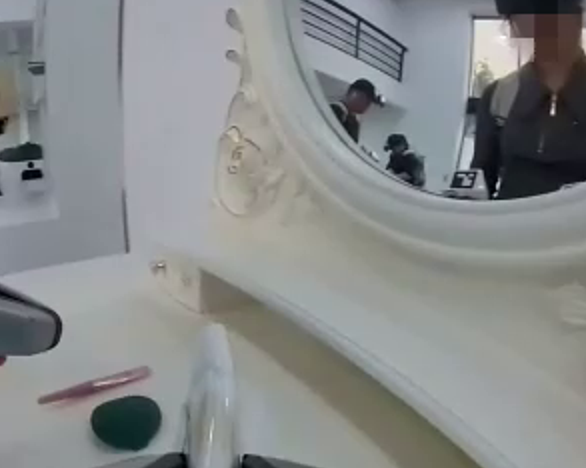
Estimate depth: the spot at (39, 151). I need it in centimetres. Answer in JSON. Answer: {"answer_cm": 176.9}
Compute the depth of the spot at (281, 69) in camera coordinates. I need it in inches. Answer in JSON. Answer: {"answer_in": 14.4}
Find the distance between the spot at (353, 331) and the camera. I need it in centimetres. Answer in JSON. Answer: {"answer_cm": 21.3}
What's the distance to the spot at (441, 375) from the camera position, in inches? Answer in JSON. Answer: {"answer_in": 7.0}
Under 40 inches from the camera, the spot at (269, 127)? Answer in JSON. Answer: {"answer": true}
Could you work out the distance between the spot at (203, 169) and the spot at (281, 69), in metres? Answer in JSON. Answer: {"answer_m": 0.268}
